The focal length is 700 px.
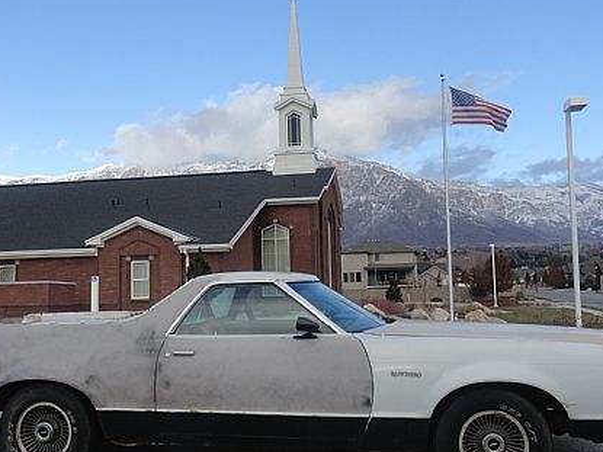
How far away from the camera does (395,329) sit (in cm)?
532

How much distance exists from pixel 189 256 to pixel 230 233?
1950mm

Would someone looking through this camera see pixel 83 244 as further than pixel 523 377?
Yes

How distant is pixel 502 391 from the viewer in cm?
476

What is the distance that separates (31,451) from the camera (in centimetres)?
526

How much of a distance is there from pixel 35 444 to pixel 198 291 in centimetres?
168

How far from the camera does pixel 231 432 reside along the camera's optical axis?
5.03m

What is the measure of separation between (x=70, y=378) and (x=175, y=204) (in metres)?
27.6

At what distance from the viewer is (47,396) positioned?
5225 millimetres

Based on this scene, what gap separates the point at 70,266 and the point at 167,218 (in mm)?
4638

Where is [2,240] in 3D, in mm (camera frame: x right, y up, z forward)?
(-13376, -653, 31078)

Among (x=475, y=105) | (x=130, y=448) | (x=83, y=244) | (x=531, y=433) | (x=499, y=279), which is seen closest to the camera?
(x=531, y=433)

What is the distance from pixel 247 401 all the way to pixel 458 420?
1466 millimetres

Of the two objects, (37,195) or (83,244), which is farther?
(37,195)

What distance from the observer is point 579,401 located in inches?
186

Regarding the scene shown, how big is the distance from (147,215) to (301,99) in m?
10.5

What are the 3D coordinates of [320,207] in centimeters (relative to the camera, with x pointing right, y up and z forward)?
(87, 87, 3248)

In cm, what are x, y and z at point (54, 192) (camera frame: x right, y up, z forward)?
(-1288, 174, 3635)

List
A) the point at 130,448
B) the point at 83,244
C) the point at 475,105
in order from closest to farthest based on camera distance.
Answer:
the point at 130,448
the point at 475,105
the point at 83,244

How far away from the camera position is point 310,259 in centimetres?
3103

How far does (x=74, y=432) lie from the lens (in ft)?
17.0

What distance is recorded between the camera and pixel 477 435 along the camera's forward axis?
4.75 m

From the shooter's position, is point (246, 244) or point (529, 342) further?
point (246, 244)
